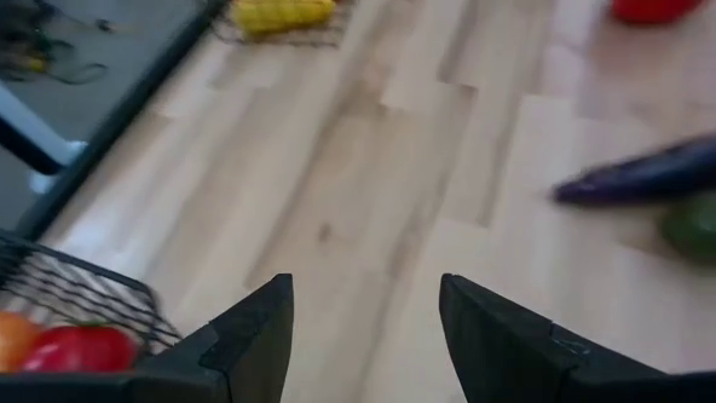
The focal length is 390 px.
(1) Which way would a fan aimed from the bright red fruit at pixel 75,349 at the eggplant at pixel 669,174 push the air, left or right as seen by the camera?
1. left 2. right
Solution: 2
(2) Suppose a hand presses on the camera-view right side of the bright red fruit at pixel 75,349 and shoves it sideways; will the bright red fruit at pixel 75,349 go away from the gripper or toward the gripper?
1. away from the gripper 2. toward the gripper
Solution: 1
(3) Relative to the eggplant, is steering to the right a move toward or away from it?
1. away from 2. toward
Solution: 2
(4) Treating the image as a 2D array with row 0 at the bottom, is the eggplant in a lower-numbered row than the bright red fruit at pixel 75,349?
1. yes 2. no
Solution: 2
